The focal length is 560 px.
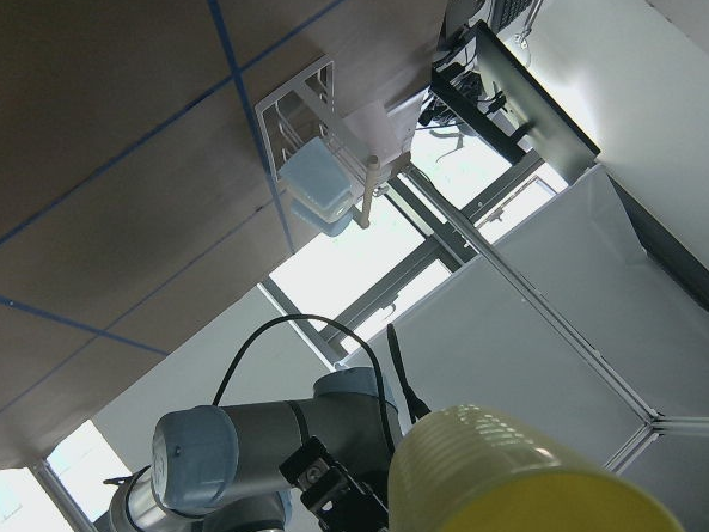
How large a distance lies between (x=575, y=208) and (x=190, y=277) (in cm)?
235.4

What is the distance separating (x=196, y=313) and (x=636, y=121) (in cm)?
216.2

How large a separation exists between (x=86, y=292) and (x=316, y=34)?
0.497m

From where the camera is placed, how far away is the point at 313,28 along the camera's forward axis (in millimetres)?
711

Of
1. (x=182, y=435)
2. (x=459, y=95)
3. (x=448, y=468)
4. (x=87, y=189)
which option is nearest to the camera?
(x=448, y=468)

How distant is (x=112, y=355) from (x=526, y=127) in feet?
3.223

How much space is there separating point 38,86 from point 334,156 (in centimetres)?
38.2

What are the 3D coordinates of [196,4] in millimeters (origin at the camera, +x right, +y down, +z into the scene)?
(-152, -253, 541)

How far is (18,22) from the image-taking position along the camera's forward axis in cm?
42.6

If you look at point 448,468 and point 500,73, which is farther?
point 500,73

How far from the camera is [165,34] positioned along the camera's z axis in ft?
1.779

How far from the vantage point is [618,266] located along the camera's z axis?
284.2 cm

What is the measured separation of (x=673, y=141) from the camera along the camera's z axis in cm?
238.5

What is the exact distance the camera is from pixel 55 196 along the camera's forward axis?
0.613 meters

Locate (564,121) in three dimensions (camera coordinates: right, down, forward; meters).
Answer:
(0.365, -0.251, 0.967)

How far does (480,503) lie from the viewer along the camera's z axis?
0.182 metres

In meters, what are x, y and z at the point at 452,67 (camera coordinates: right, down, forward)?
(0.250, -0.506, 1.423)

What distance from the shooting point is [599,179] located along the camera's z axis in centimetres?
290.7

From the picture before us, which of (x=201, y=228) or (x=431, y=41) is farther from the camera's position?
(x=431, y=41)

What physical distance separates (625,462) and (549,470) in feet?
4.473

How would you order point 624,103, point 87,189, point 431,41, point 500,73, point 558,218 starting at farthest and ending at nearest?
point 558,218, point 624,103, point 500,73, point 431,41, point 87,189

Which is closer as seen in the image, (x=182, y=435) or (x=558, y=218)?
(x=182, y=435)

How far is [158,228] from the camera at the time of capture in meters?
0.829
